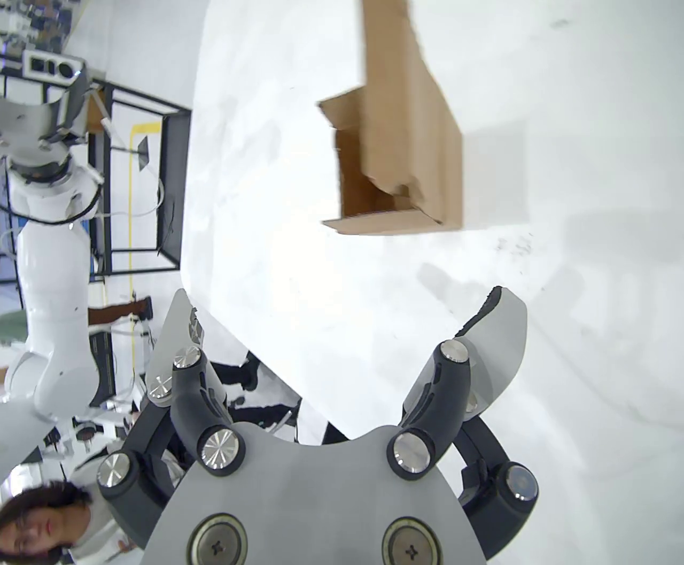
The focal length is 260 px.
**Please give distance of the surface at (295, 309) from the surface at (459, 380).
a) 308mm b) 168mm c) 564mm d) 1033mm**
a)

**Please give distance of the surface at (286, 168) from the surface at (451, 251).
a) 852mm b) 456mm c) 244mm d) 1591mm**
c)

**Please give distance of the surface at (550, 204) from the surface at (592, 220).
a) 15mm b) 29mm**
b)

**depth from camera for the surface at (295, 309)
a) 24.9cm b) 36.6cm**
b)

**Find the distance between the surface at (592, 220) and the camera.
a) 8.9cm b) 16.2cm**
b)

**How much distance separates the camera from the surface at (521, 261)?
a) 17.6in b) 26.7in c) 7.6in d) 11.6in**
c)

